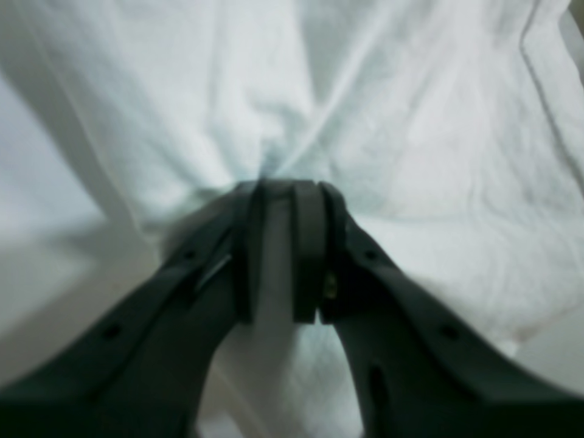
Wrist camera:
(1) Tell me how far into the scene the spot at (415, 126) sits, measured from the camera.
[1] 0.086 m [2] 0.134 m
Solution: 2
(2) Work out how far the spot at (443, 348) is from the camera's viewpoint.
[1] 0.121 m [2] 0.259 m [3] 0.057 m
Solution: 3
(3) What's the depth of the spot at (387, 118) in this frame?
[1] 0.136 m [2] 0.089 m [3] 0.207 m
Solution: 1
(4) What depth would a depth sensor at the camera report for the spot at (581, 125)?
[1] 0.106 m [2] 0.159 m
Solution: 2
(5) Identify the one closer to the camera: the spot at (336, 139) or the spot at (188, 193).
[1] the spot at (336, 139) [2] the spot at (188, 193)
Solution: 2
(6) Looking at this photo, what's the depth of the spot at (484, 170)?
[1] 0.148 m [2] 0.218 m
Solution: 1
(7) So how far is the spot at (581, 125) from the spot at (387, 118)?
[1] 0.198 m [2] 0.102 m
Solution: 2
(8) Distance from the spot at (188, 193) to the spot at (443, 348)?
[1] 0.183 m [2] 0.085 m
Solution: 2
